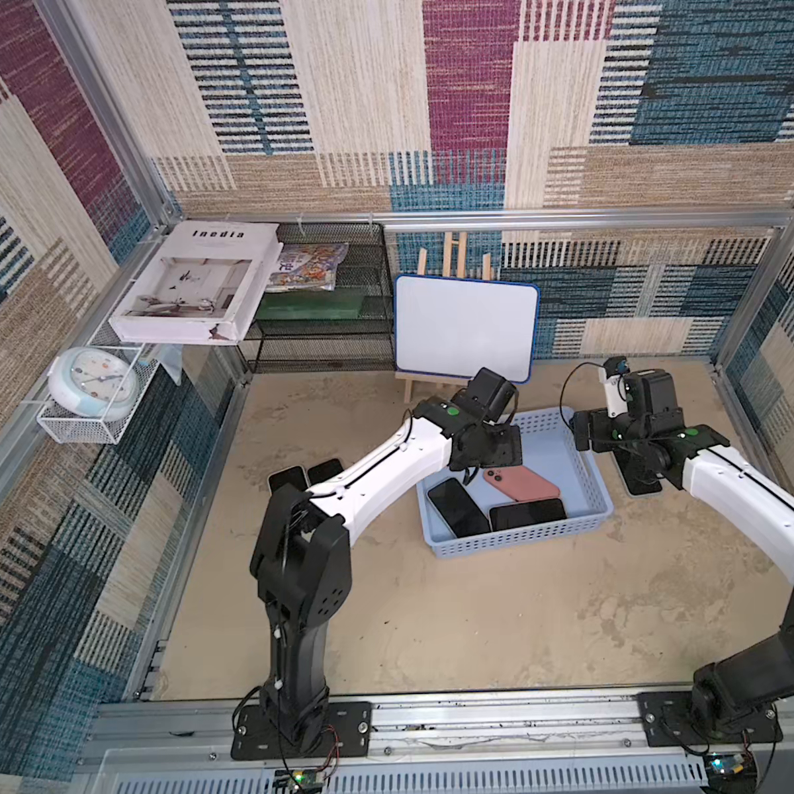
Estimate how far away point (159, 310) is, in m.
0.717
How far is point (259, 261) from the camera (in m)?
0.804
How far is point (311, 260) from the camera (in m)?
0.881
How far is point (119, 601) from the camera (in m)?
0.823
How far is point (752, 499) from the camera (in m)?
0.529
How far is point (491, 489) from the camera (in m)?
1.002
